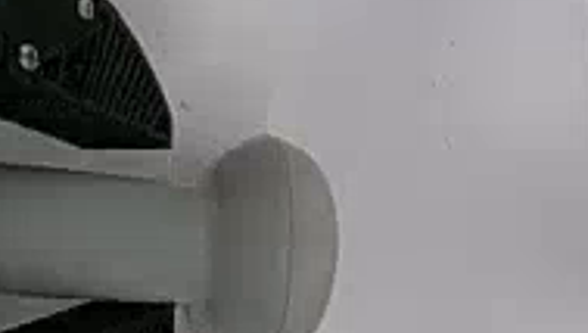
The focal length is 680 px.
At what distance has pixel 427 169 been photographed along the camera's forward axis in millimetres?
346

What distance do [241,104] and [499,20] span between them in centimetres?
21.6

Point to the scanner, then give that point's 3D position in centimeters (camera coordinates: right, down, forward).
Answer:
[275,253], at (-0.5, 2.4, 18.5)

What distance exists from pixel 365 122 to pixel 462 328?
12.3cm

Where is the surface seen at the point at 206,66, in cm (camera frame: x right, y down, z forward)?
(-3.1, -3.7, 26.5)

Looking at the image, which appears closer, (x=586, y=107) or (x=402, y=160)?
(x=402, y=160)

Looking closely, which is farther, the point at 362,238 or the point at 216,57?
the point at 362,238

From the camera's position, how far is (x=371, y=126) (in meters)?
0.32

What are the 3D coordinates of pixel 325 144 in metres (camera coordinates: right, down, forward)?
(0.015, -0.009, 0.300)

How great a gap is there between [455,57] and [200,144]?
18.1 centimetres

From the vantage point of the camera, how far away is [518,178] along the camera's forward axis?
407mm

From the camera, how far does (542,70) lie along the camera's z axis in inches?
17.55

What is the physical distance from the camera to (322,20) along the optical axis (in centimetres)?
30.9

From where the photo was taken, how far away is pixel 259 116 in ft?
0.91

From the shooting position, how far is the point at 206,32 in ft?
0.88

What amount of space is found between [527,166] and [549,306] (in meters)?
0.09

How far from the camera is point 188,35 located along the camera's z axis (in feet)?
0.86

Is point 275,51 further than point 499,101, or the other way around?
point 499,101
